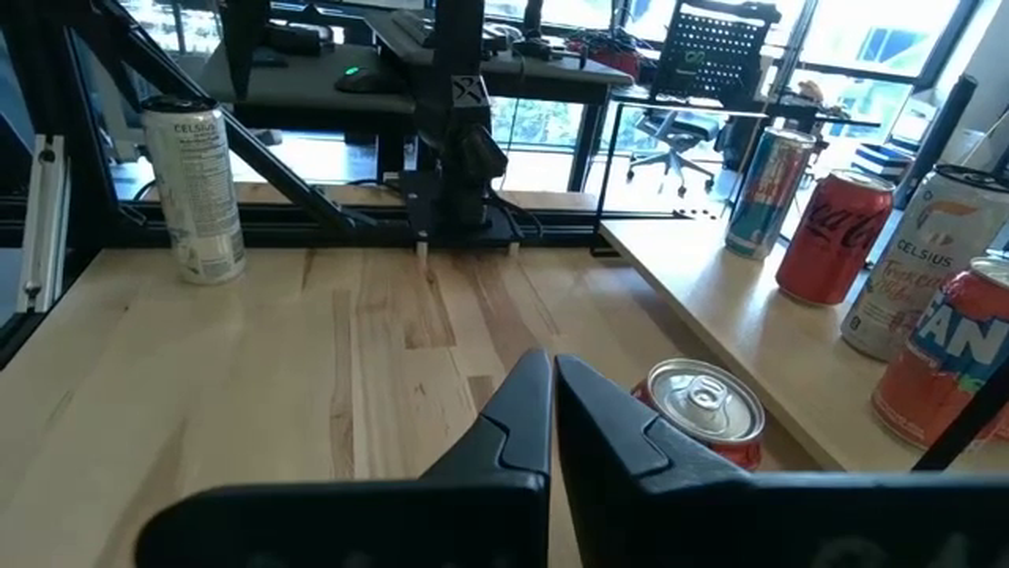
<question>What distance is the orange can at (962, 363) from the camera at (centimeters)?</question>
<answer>The camera is separated from the orange can at (962, 363) by 30.6 cm.</answer>
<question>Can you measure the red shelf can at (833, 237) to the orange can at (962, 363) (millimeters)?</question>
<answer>The distance from the red shelf can at (833, 237) to the orange can at (962, 363) is 180 mm.</answer>
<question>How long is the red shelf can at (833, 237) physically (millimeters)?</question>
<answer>The longest visible dimension of the red shelf can at (833, 237) is 125 mm.</answer>
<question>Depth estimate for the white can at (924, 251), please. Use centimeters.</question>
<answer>From where the picture was taken, the white can at (924, 251) is about 38.1 cm away.</answer>
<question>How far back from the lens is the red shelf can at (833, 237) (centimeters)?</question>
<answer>The z-distance from the camera to the red shelf can at (833, 237) is 46.0 cm.</answer>
